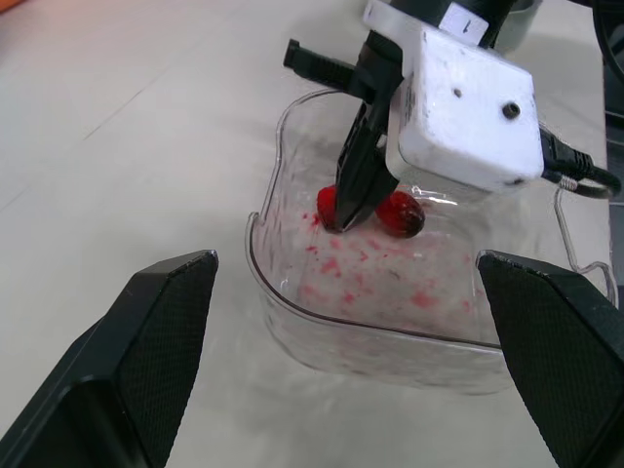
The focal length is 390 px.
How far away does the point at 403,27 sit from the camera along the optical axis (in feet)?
0.43

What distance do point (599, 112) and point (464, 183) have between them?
34.0 centimetres

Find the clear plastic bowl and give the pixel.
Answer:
(332,342)

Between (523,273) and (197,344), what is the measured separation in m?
0.07

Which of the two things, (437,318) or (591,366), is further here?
(437,318)

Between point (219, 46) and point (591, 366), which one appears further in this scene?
point (219, 46)

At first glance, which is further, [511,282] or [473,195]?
[473,195]

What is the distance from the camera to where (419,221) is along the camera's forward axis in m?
0.25

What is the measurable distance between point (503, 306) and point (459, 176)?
1.63 inches

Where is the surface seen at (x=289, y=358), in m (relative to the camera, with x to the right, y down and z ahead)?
(-0.013, 0.065, 0.204)

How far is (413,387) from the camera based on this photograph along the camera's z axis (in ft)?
0.65

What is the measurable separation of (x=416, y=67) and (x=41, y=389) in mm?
119

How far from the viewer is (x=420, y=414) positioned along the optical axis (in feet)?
0.62

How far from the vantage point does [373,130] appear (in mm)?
172

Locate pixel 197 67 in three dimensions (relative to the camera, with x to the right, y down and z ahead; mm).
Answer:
(-109, -156, 357)

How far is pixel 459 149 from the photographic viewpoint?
0.349 ft

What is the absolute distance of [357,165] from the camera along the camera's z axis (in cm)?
19.9

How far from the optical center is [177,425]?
0.238ft
